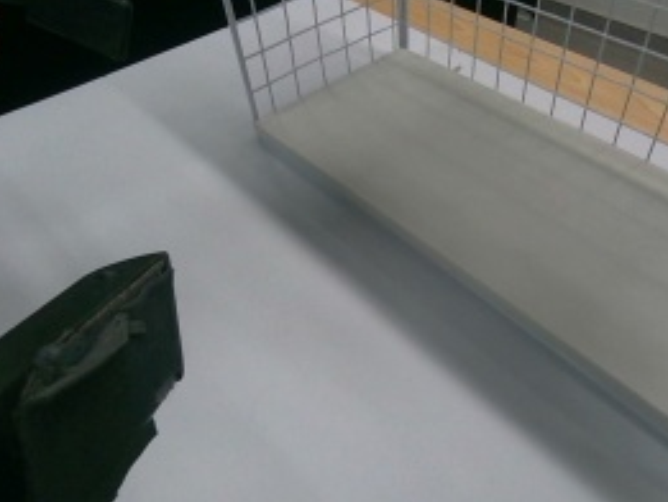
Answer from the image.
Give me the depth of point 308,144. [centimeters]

39.3 centimeters

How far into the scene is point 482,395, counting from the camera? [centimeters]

26.6 centimeters

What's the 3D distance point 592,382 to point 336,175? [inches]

7.8 inches

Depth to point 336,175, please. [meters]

0.367 meters

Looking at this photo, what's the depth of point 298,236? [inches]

13.9 inches

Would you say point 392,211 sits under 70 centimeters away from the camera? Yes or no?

yes

